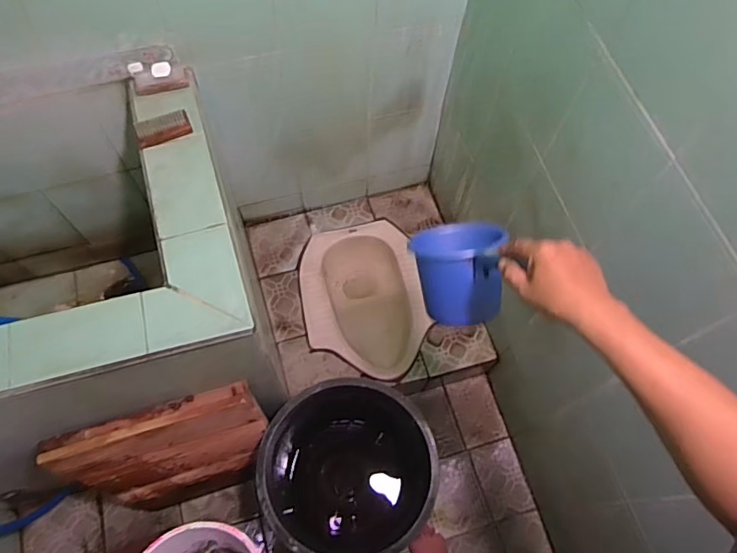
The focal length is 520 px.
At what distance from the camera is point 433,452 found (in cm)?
115.9

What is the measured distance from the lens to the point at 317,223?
65.30 inches

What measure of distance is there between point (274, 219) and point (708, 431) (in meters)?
1.398

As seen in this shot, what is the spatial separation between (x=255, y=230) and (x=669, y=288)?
3.984 ft

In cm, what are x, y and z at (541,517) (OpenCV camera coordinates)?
(50.2, 69.9, 148.9)

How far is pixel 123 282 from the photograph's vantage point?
1616 millimetres

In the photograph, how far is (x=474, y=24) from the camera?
1144 millimetres

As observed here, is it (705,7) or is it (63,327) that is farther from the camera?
(63,327)

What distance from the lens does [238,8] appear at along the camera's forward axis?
980 millimetres

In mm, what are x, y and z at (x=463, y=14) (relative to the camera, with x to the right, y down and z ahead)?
(202, -559, 1143)

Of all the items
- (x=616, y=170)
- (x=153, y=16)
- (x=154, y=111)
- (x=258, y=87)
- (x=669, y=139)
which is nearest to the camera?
(x=669, y=139)

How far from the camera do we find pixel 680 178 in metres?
0.684

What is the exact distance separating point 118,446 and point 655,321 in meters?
0.981

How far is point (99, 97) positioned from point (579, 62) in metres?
0.916

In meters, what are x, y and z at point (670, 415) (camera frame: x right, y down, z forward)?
(0.272, 0.126, 0.467)

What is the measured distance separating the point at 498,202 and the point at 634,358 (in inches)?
29.65

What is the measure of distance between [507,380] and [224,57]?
1.091m

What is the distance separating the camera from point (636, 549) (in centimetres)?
104.2

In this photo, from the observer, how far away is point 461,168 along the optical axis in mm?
1395

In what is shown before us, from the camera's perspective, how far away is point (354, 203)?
1.673 metres

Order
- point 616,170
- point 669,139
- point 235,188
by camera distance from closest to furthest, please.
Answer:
point 669,139, point 616,170, point 235,188

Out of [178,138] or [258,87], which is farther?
[258,87]

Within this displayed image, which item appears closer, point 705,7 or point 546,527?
point 705,7
